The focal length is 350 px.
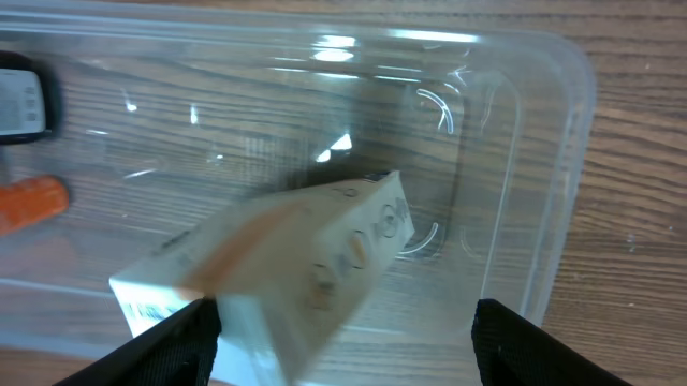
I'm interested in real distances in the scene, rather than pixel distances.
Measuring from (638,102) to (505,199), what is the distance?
8.5 cm

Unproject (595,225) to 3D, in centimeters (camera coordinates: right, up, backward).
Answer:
(15.2, -2.0, -20.5)

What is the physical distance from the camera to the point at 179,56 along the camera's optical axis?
0.207 metres

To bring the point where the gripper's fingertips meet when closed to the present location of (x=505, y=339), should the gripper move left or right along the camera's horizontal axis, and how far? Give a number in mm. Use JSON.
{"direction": "right", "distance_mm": 37}

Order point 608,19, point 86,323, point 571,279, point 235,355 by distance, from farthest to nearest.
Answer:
point 86,323 > point 571,279 > point 608,19 > point 235,355

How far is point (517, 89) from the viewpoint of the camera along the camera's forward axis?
0.629 ft

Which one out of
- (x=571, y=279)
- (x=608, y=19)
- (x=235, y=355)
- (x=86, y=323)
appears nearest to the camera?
(x=235, y=355)

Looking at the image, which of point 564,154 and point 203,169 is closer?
point 564,154

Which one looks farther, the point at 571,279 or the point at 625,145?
the point at 571,279

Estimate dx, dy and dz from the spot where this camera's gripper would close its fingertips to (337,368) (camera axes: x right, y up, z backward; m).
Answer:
(-0.002, -0.094, -0.157)

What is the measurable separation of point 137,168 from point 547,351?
242 millimetres

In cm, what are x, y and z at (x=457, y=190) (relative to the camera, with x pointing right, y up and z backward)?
(7.1, 0.1, -20.9)

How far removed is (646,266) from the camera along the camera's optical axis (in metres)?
0.208

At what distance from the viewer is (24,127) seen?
20.1 cm

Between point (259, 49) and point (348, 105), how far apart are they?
0.061m

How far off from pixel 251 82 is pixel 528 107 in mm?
159

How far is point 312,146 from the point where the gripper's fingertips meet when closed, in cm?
13.4

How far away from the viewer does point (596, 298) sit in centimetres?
21.7

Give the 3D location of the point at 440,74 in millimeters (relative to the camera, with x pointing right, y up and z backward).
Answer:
(56, 65, -194)

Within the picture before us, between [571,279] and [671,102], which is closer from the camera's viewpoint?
[671,102]

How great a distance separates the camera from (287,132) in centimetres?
21.1

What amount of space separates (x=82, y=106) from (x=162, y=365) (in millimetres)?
220

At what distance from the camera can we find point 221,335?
95mm

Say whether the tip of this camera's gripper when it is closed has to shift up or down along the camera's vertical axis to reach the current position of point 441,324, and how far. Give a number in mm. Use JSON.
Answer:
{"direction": "down", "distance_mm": 55}

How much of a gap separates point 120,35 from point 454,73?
7.80 inches

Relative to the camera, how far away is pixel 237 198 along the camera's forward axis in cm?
22.6

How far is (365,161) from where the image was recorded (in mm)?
211
